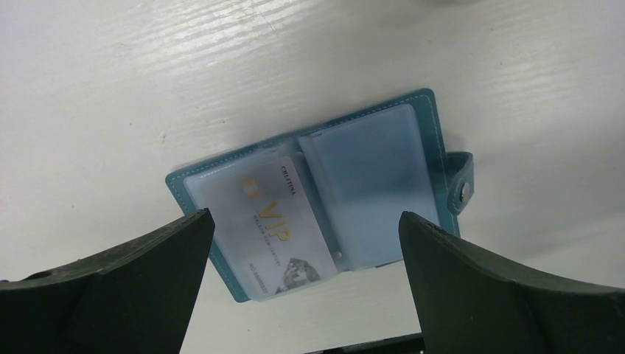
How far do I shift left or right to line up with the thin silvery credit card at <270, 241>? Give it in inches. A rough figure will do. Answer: I'd say 1in left.
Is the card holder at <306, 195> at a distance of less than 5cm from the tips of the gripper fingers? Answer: Yes
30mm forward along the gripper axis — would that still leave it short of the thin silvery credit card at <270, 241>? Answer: No
